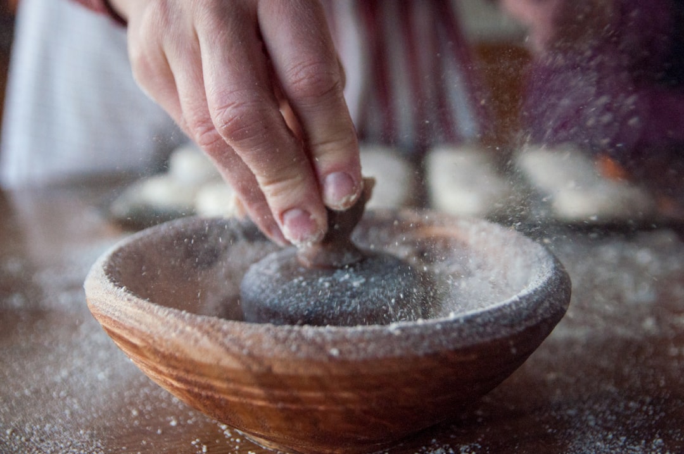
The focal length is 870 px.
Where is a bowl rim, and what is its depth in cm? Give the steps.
Pixel: (344, 339)
Edge pixels: (87, 301), (559, 318)
Span in the image = sqrt((559 - 87)^2 + (318 - 301)^2) = 472 px
True span ≈ 14.5 cm
Depth = focal length * true span / span in the image = 870 * 14.5 / 472 = 26.7 cm
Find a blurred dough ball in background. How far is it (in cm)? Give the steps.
Pixel: (468, 182)
Edge pixels: (425, 161), (519, 208)
Span in the image = sqrt((519 - 425)^2 + (208 - 161)^2) = 105 px
True span ≈ 8.0 cm
Depth = focal length * true span / span in the image = 870 * 8.0 / 105 = 66.3 cm
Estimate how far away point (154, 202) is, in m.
0.659
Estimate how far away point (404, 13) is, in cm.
72.0
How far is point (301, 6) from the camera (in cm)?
30.8
